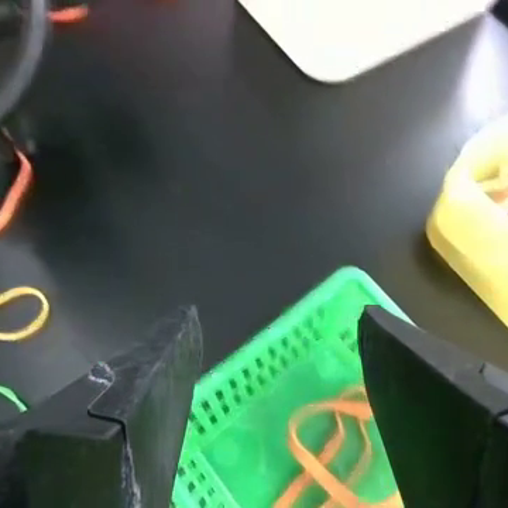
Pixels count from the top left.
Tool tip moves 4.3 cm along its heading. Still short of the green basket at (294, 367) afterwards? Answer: Yep.
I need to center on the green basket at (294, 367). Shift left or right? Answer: Right.
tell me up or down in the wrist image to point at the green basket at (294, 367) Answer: Go down.
